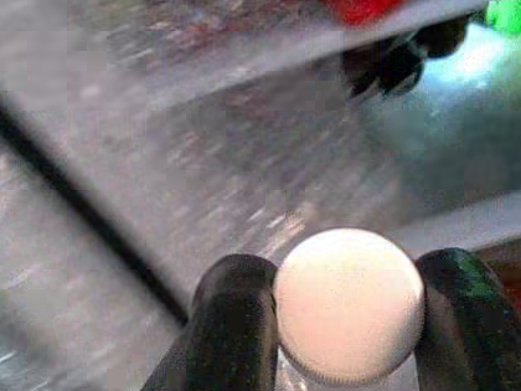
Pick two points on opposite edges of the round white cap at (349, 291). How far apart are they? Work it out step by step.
Real size ≈ 2.9 cm
Endpoints: (349, 229), (349, 384)
Size in pixels = 384 − 229 = 155 px
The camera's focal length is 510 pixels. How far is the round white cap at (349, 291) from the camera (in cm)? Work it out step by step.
Depth = focal length × real size ÷ size in pixels = 510 × 2.9 ÷ 155 = 9.5 cm
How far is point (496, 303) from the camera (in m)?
0.079
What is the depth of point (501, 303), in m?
0.079
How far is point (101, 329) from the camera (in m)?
0.182
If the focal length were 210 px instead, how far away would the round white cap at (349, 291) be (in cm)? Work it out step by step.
Depth = focal length × real size ÷ size in pixels = 210 × 2.9 ÷ 155 = 3.9 cm
